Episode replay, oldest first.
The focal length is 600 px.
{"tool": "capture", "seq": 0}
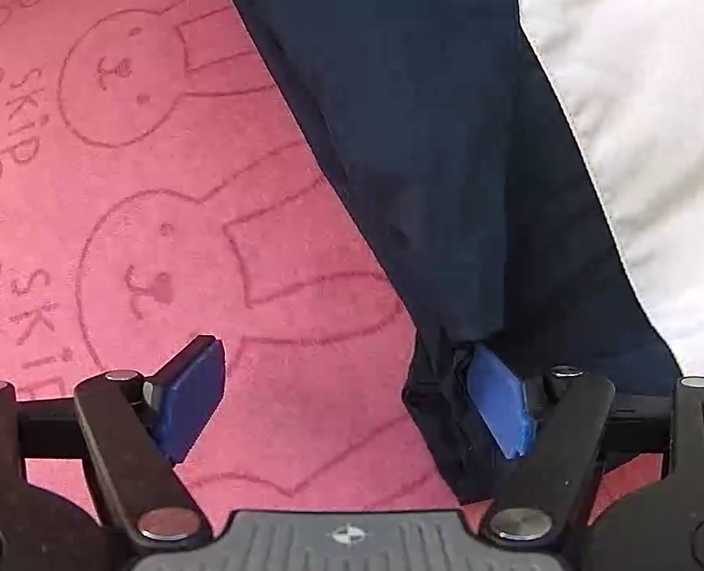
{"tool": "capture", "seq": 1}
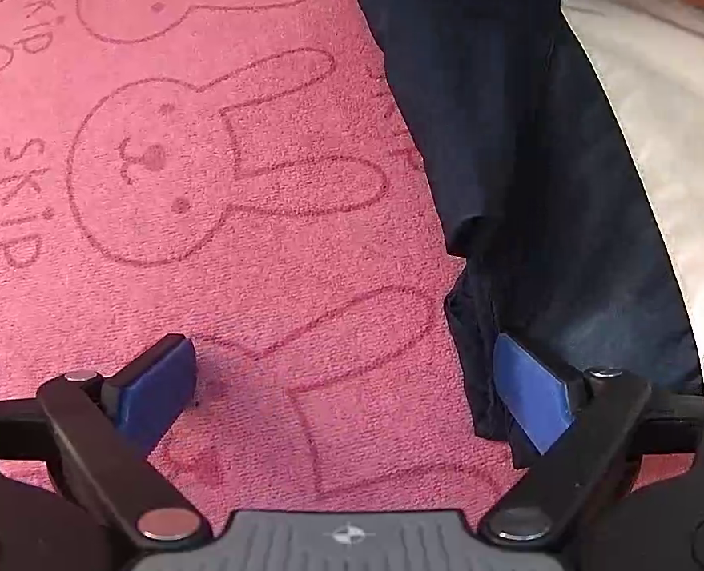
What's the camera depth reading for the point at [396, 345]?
roughly 16.5cm
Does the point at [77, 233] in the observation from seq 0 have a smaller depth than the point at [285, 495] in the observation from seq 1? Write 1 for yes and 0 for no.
0
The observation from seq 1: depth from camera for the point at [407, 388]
roughly 16.0cm
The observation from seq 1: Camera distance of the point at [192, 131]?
roughly 19.4cm
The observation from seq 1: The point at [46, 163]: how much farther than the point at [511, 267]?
roughly 2.9cm
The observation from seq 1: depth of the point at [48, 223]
roughly 17.7cm
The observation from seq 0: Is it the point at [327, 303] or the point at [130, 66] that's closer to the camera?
the point at [327, 303]
